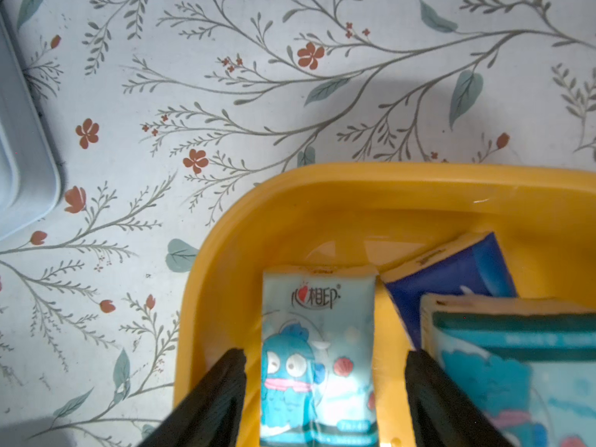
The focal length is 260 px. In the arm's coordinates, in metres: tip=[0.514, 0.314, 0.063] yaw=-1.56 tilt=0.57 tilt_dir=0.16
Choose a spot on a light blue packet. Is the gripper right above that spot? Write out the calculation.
Light blue packet: pixel (314, 316)
Going straight down, the gripper lands at: (332, 353)
Error right in the image ≈ -0.007 m
Error up in the image ≈ 0.014 m
Image right, in the arm's axes = (cos(yaw), sin(yaw)) = (cos(-1.56), sin(-1.56)) = (0.011, -1.000)
Image up, in the arm's axes = (-sin(yaw), cos(yaw)) = (1.000, 0.011)
Move = error right * image right + error up * image up = -0.007 * (0.011, -1.000) + 0.014 * (1.000, 0.011) = (0.014, 0.007) m
Goal = tip + move = (0.514, 0.314) + (0.014, 0.007) = (0.528, 0.321) m
Distance to move = sqrt(0.014^2 + 0.007^2) = 0.016 m
Lined up (within 0.02 m)? 0.016 < 0.02, so yes
